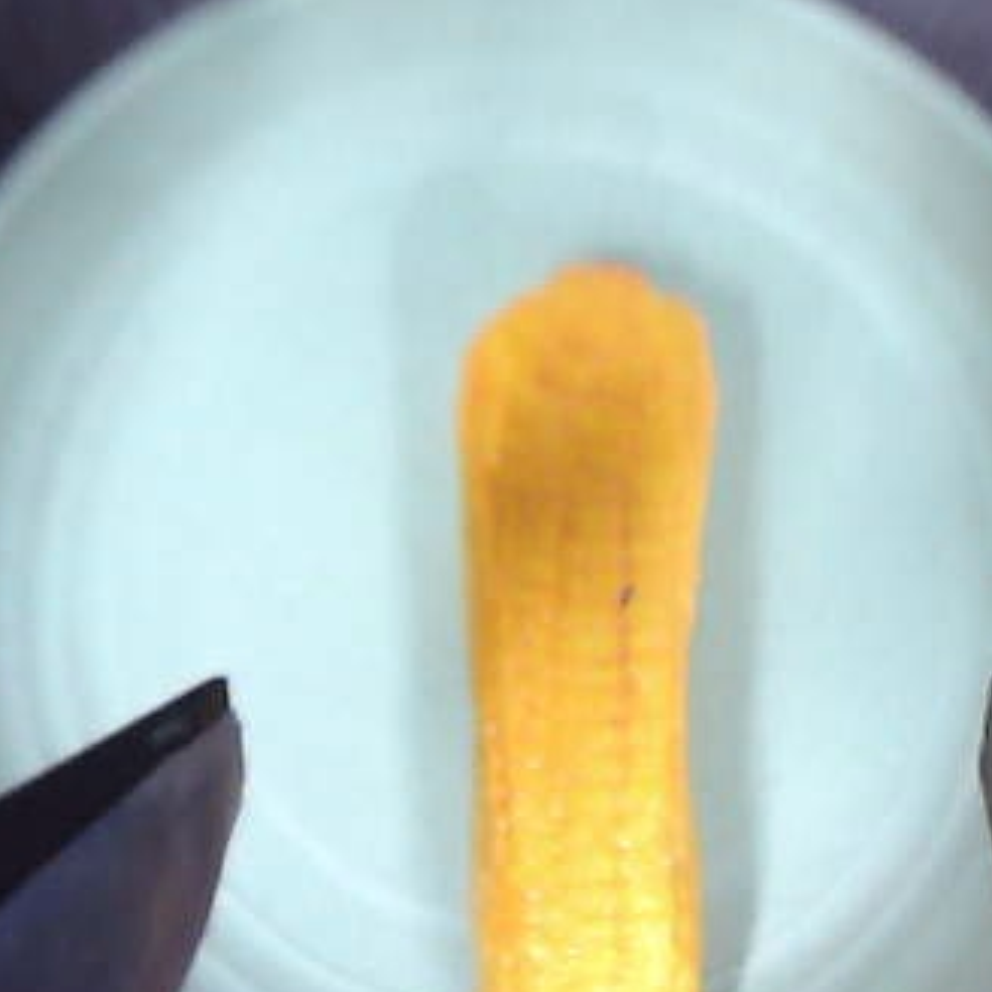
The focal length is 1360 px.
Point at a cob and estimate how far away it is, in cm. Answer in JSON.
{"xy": [588, 682], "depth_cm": 19.2}
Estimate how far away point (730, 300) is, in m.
0.233
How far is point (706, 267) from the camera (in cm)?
23.3
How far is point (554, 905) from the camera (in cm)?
19.1
